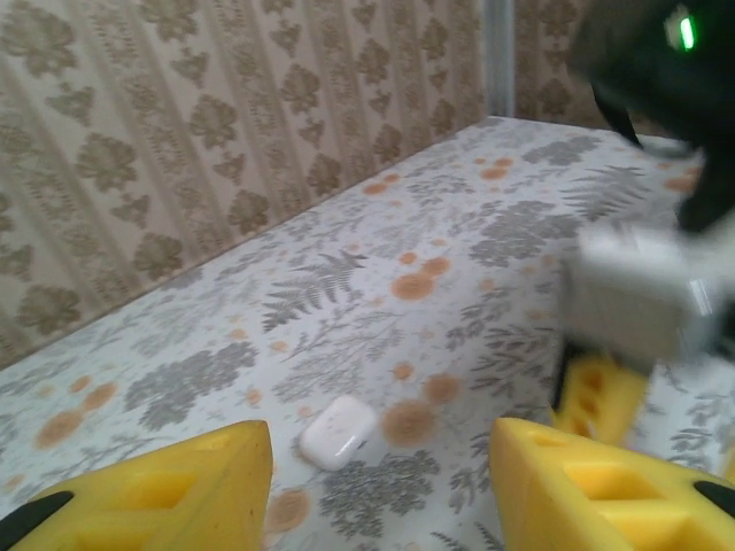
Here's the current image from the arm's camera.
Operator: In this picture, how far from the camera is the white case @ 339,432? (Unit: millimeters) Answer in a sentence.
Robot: The camera is separated from the white case @ 339,432 by 328 mm.
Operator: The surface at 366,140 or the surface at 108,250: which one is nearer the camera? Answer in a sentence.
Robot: Of the two, the surface at 366,140 and the surface at 108,250, the one nearest the camera is the surface at 108,250.
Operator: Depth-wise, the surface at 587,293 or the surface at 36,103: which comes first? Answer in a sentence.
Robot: In this photo, of the surface at 587,293 and the surface at 36,103, the one closer to the camera is the surface at 587,293.
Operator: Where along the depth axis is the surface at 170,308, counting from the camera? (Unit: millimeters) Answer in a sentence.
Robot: As far as I can tell, the surface at 170,308 is 542 mm from the camera.
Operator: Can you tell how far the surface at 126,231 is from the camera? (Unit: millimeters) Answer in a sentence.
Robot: The estimated depth of the surface at 126,231 from the camera is 576 mm.
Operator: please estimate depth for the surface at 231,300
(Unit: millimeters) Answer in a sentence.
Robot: The estimated depth of the surface at 231,300 from the camera is 531 mm.
